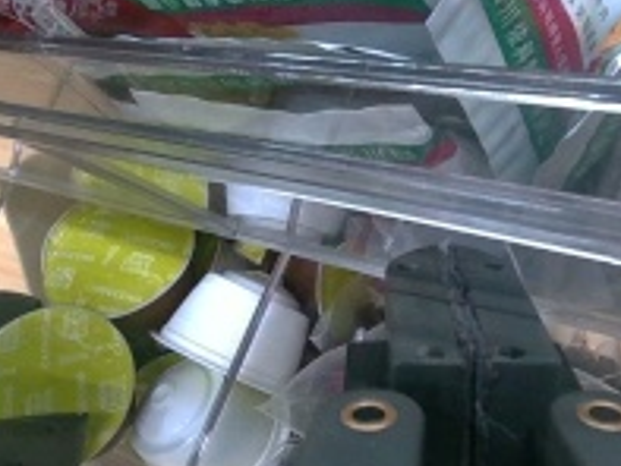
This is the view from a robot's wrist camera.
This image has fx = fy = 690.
From the viewpoint of this photo, the spot at pixel (518, 332) is eight centimetres away.
Judging by eye, the spot at pixel (297, 338) is twenty-two centimetres from the camera.
Between the spot at pixel (364, 155) and the spot at pixel (266, 351), the one that lies farther from the camera is the spot at pixel (266, 351).
Relative to the camera, the spot at pixel (464, 420) sits at a depth of eight centimetres.
